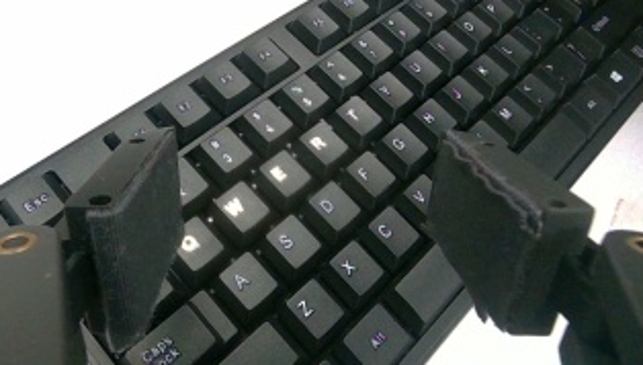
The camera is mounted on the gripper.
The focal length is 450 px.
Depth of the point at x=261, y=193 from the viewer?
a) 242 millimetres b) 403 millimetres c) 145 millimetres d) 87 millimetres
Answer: c) 145 millimetres
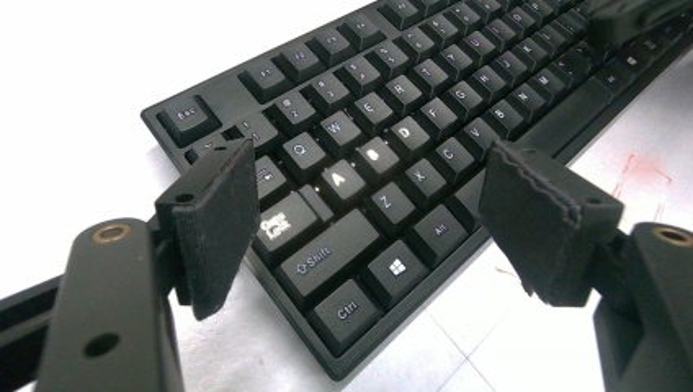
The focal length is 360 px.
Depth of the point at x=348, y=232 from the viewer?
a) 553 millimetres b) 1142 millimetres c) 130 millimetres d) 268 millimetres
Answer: c) 130 millimetres
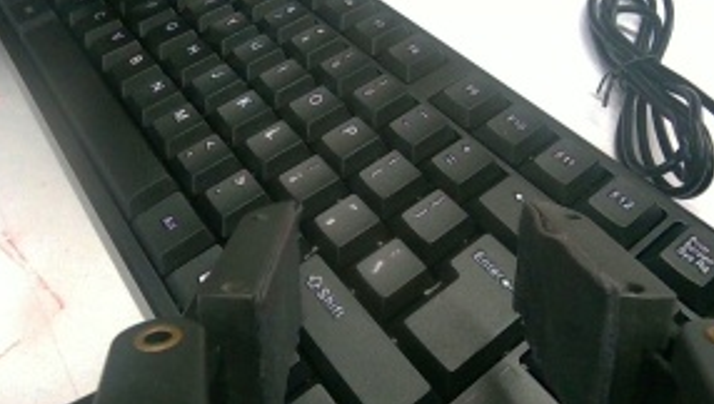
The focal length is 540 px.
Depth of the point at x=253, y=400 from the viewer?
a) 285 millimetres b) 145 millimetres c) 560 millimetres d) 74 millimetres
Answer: d) 74 millimetres
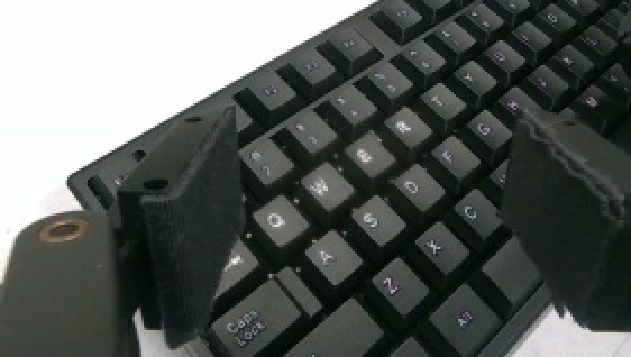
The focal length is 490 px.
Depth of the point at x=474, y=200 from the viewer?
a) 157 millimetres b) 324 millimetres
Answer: a) 157 millimetres
